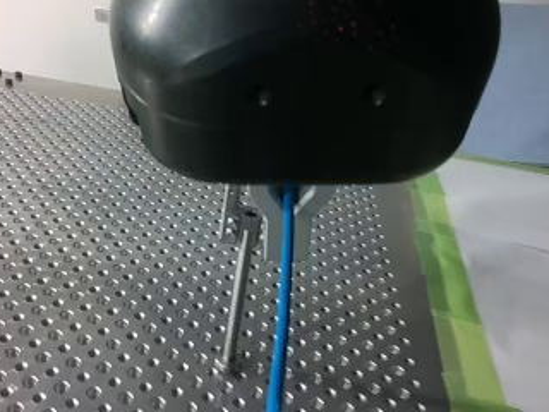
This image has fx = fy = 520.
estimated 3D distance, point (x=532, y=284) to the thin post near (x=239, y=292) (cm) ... 33.0
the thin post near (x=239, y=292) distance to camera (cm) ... 31.7
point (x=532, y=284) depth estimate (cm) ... 51.0
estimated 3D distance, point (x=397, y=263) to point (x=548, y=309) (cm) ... 13.7
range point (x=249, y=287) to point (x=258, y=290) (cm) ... 0.8
